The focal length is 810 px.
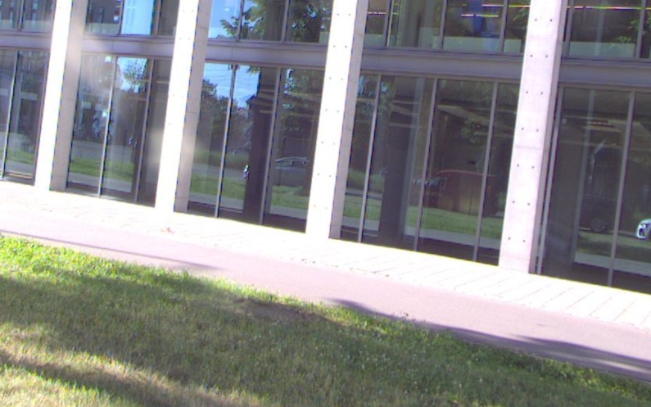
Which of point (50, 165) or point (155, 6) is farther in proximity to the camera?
point (155, 6)

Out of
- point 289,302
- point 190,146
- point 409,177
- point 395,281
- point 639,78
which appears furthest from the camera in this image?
point 409,177

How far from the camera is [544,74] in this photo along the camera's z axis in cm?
1373

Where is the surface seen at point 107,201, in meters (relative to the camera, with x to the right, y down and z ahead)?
(-4.99, -0.04, 18.18)

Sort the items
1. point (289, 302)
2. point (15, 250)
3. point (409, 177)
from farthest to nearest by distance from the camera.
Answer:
point (409, 177) > point (15, 250) > point (289, 302)

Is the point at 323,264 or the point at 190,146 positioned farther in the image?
the point at 190,146

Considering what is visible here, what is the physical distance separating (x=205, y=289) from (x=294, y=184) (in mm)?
27492

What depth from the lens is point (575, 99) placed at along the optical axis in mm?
16964

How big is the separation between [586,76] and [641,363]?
8125 mm

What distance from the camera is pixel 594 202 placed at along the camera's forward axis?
15322 mm

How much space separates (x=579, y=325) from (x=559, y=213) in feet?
24.9

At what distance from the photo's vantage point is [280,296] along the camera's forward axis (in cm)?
902

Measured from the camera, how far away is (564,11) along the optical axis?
45.5 feet

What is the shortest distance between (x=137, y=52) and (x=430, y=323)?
13589 millimetres

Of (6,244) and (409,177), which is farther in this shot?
(409,177)

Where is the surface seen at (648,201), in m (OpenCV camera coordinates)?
(5.73, -0.05, 14.91)

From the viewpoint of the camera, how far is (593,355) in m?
8.21

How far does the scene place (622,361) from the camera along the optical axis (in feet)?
26.5

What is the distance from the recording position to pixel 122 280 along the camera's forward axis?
871cm

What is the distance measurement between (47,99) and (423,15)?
908 cm

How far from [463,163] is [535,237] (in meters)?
13.1

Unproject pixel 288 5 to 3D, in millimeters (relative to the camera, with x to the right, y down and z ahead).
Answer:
(-861, -4351, 18248)

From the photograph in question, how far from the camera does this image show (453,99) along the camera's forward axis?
133 ft
